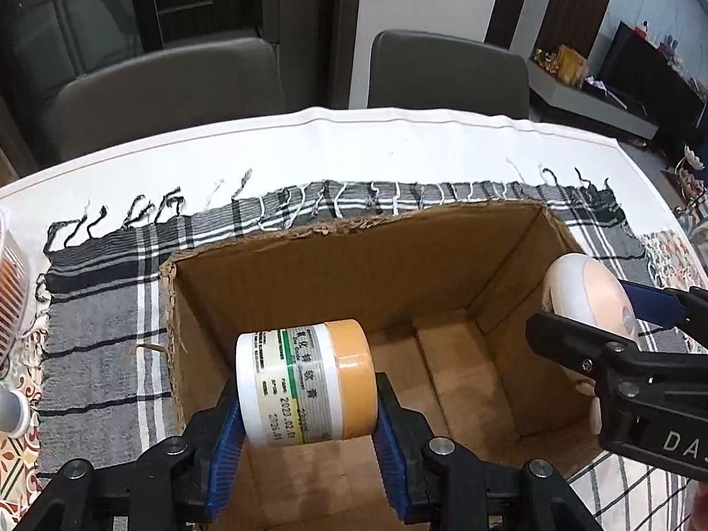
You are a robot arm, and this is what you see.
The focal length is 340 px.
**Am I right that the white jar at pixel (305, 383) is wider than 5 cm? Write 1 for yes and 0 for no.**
0

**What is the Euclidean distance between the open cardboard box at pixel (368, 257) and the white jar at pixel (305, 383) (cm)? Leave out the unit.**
11.1

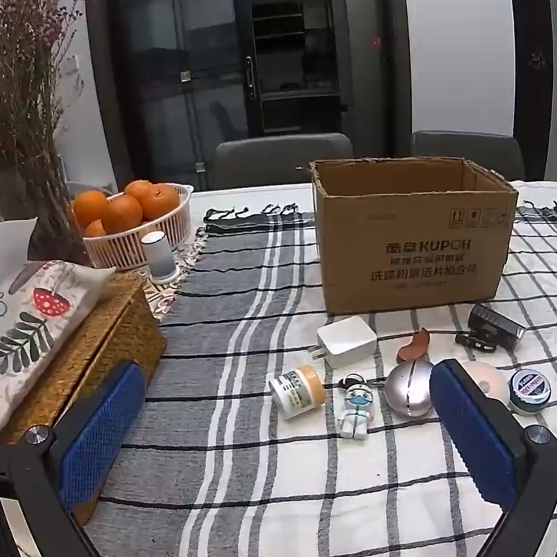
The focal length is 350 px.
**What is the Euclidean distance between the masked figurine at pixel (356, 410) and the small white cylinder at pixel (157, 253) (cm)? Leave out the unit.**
36.1

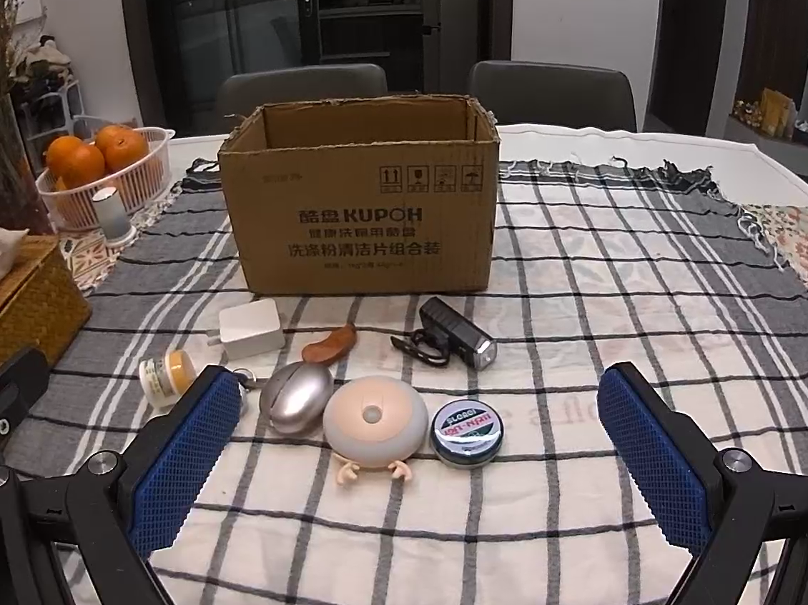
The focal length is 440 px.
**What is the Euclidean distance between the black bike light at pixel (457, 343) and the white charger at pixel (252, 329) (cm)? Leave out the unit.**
17.1

